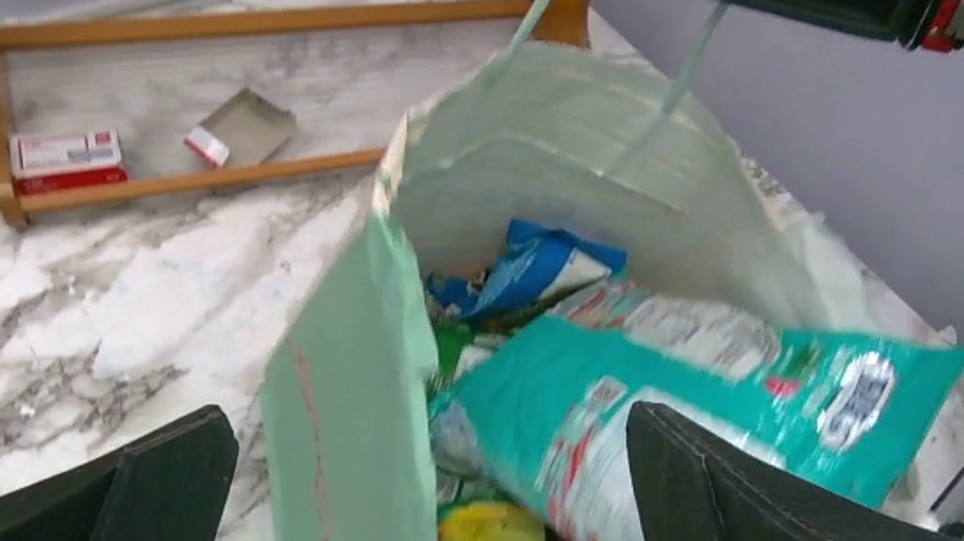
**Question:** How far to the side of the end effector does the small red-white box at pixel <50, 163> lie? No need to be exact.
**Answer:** 11 inches to the left

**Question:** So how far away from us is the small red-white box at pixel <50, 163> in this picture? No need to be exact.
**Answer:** 18 inches

